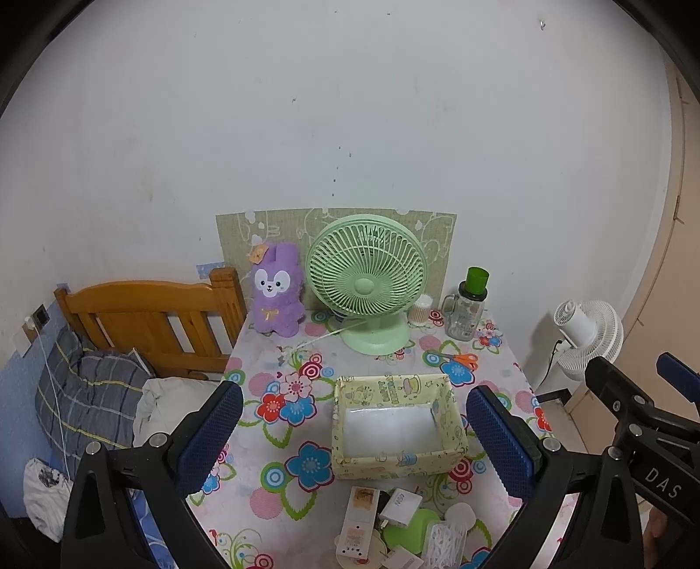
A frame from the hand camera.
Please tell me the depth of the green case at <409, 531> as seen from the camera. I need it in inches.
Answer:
~11.5 inches
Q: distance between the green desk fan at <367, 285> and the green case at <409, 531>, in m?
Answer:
~0.412 meters
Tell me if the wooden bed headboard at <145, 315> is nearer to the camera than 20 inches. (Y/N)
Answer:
N
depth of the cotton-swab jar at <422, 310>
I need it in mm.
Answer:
~669 millimeters
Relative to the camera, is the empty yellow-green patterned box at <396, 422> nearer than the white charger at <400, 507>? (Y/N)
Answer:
N
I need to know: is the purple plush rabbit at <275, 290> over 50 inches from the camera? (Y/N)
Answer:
N
